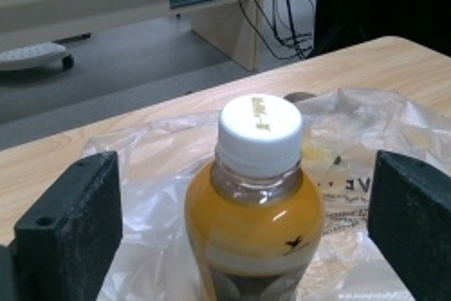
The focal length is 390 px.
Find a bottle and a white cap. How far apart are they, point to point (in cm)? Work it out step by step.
Bottle: at (253, 195), depth ~ 14.3 cm
White cap: at (260, 119), depth ~ 13.6 cm
Offset in the image plane ~ 2.7 cm
Depth offset = 14.3 - 13.6 = 0.7 cm
Total distance = sqrt(offset in the image plane**2 + depth offset**2) = sqrt(2.7**2 + 0.7**2) = 2.8 cm
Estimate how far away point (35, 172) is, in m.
0.368
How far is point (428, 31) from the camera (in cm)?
134.6
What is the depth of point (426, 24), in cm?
134.2
